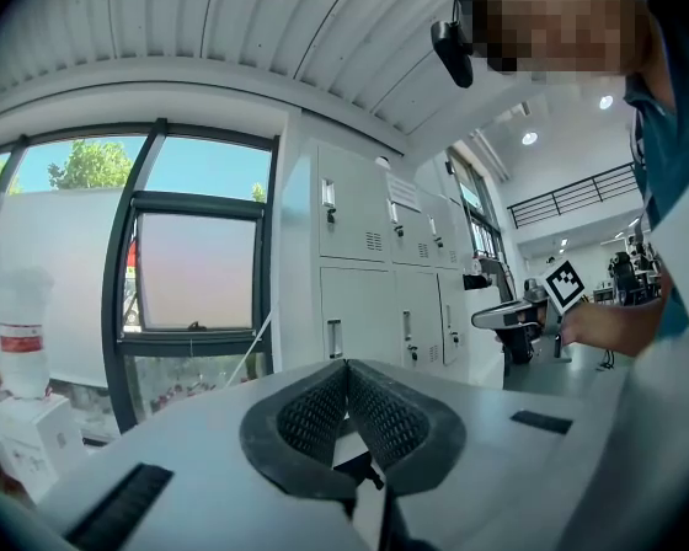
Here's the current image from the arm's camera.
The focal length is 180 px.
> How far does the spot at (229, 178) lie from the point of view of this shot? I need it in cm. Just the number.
112.9
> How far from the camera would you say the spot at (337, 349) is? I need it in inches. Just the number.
20.3
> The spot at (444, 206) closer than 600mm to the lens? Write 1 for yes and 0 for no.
0
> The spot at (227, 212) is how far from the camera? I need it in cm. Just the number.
106.1
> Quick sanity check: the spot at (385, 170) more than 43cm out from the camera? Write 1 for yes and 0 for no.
1
